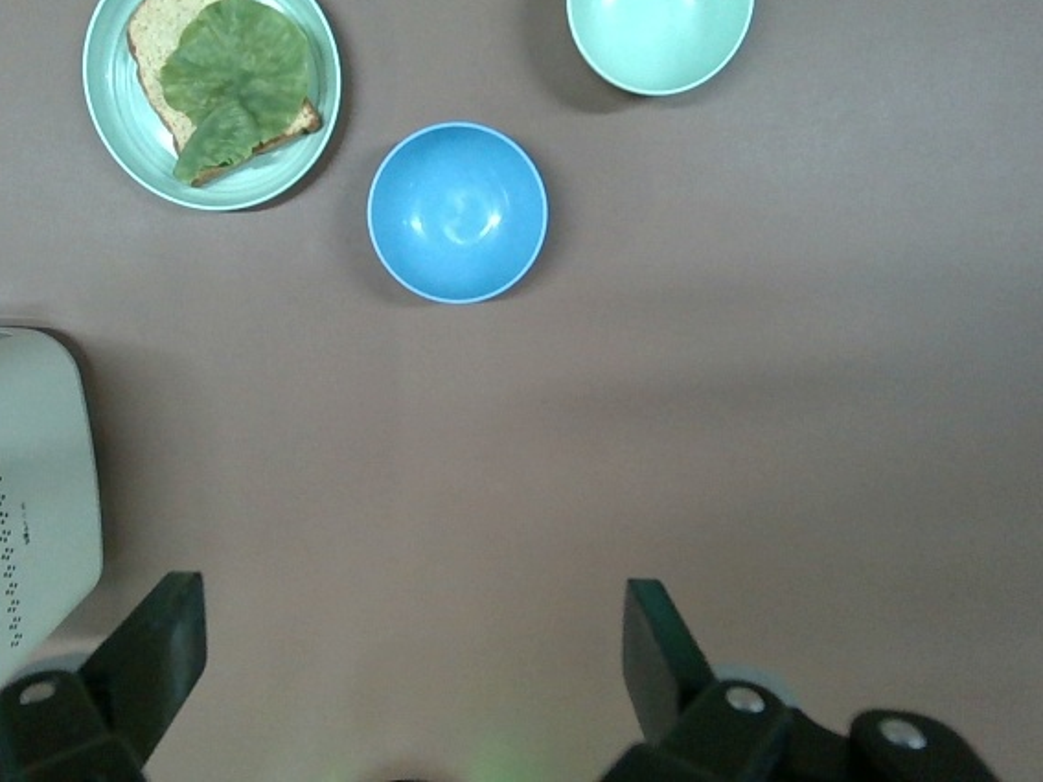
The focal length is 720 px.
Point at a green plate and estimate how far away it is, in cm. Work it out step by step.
Pixel: (133, 133)
Opposite edges: (83, 75), (339, 75)
Size in pixels = 339 − 83 = 256 px
True size ≈ 19.7 cm
Distance from the camera = focal length × true size / size in pixels = 720 × 19.7 / 256 = 55.4 cm
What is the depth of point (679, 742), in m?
0.093
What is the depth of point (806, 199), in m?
0.588
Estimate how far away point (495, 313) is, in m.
0.606
